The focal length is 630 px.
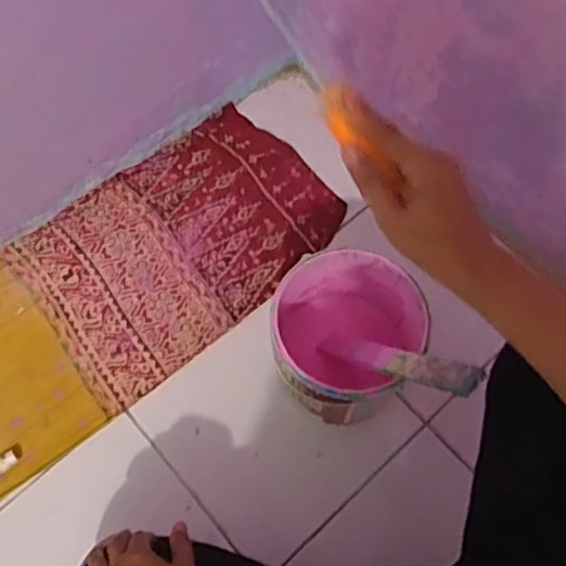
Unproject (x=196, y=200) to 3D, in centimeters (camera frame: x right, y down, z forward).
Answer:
(-14.0, -13.5, 102.7)

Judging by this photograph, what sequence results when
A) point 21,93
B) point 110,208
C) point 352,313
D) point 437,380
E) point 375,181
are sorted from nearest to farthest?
1. point 375,181
2. point 437,380
3. point 21,93
4. point 352,313
5. point 110,208

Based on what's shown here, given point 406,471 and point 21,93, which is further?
point 406,471

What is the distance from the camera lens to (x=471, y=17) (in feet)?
2.609

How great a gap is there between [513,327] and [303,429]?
1.521 ft

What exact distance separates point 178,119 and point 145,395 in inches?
17.99

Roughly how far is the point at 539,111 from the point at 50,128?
0.661 m

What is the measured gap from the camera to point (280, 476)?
86.2 cm

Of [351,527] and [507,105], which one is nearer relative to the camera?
[507,105]

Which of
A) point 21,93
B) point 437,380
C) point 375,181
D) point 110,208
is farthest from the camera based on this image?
point 110,208

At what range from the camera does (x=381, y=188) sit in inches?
19.06

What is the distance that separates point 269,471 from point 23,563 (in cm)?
33.5

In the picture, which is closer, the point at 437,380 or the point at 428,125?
the point at 437,380

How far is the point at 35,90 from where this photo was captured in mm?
825

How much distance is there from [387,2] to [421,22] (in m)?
0.059

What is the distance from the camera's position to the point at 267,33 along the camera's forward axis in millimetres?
1028

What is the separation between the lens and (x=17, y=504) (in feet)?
2.771

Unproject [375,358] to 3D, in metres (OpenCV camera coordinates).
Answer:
(0.113, 0.091, 0.775)

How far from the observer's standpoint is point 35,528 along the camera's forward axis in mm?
834

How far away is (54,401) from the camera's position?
89.4cm

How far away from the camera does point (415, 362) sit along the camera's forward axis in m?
0.697

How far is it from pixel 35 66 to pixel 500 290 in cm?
65.0

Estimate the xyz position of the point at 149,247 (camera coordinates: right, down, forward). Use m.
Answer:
(-0.211, -0.056, 0.996)
